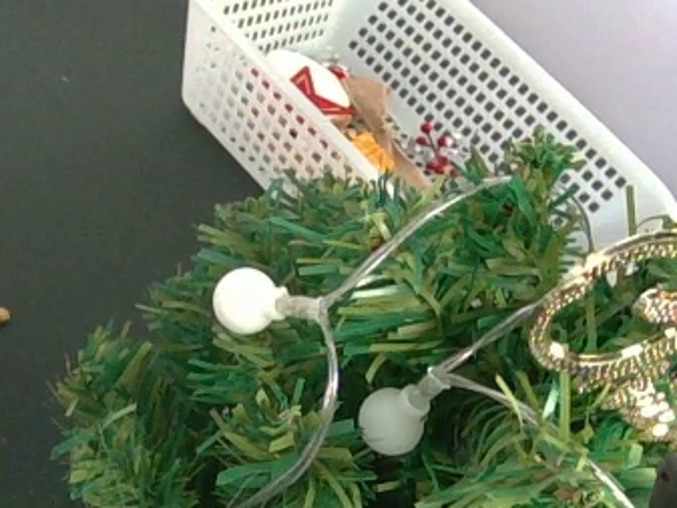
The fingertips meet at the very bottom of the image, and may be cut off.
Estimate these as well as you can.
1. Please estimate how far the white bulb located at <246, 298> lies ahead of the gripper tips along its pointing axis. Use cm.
About 8.5 centimetres
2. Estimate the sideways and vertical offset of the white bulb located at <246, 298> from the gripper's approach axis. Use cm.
Left 1.0 centimetres and down 2.1 centimetres
